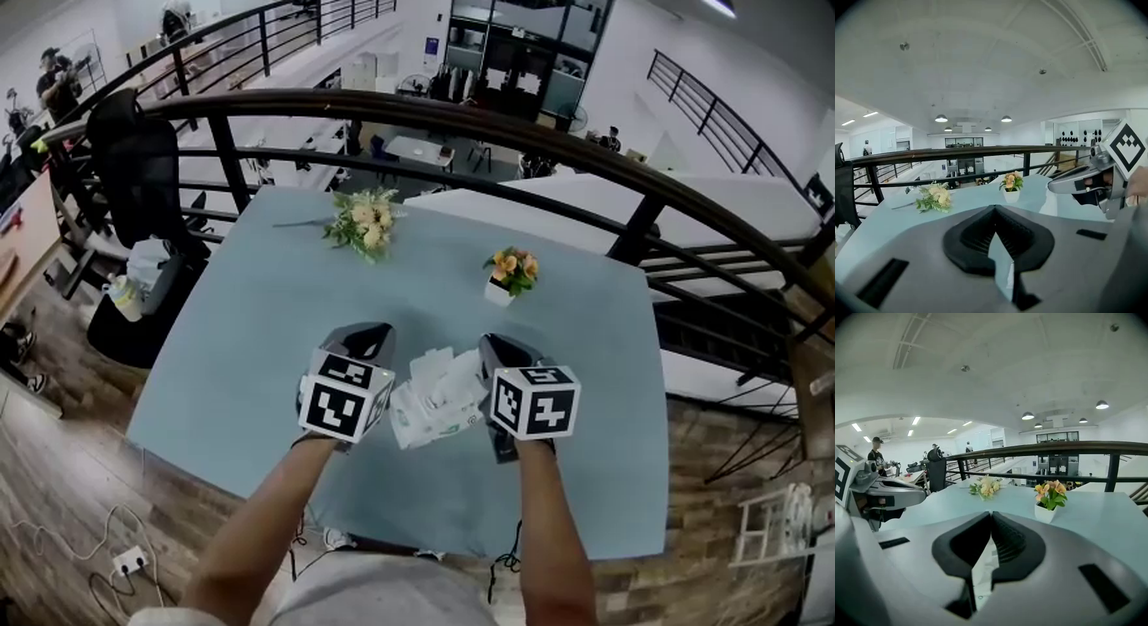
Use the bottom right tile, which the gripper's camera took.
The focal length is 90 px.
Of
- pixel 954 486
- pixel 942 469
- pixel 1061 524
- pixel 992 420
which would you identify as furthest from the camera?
pixel 992 420

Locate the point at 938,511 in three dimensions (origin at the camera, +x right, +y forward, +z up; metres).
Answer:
(-0.269, 0.413, -0.214)

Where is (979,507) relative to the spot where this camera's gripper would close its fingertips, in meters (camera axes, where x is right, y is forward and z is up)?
(-0.054, 0.318, -0.130)

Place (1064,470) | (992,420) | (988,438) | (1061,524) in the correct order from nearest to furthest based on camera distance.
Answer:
(1061,524) → (992,420) → (988,438) → (1064,470)

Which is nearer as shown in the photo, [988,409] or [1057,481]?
[1057,481]

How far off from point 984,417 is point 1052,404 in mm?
3696

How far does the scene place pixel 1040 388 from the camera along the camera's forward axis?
2.715 meters

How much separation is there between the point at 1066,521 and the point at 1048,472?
24.582ft

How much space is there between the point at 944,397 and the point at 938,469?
7.493ft

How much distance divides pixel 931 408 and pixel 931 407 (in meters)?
0.036

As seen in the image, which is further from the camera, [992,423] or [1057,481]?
[992,423]

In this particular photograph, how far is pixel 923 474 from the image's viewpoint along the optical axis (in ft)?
6.918

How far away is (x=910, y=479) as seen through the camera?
1299mm

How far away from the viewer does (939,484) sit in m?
1.067

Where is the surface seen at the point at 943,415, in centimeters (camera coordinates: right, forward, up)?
(-136.8, 222.8, 152.6)

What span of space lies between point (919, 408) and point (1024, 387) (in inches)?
143.27

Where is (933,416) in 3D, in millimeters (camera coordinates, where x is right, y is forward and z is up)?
(-1550, 2030, 1418)

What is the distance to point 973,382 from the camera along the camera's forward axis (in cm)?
242.8

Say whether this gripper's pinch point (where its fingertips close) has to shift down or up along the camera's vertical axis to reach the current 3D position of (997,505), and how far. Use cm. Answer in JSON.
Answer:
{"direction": "down", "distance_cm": 11.9}

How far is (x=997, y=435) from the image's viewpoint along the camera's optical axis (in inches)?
205.61

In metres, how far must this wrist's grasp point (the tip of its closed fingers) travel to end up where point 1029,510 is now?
0.309

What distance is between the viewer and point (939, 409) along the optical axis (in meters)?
2.085

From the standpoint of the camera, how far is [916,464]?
8.644 feet

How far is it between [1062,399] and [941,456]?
550.1cm

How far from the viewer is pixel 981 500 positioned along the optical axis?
0.485 metres

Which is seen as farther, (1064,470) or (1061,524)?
(1064,470)

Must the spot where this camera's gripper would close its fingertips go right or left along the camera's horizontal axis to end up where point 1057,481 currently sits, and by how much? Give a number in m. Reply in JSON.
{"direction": "right", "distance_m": 0.214}
